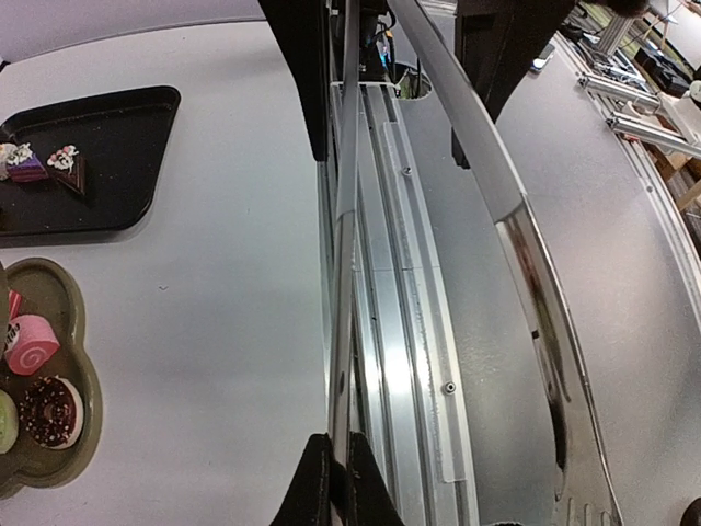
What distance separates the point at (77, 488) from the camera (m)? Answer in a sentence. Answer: The point at (77, 488) appears at a camera distance of 0.242 meters.
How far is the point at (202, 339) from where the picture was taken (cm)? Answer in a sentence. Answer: The range from the camera to the point at (202, 339) is 32.6 centimeters.
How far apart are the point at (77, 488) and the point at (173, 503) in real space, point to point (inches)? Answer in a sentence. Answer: The actual distance between the point at (77, 488) and the point at (173, 503) is close to 4.0 inches.
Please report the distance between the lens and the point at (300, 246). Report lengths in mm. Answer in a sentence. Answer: The point at (300, 246) is at a depth of 380 millimeters.
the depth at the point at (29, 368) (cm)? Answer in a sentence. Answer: The point at (29, 368) sits 27.3 centimeters from the camera.
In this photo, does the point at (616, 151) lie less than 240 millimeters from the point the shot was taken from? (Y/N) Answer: N
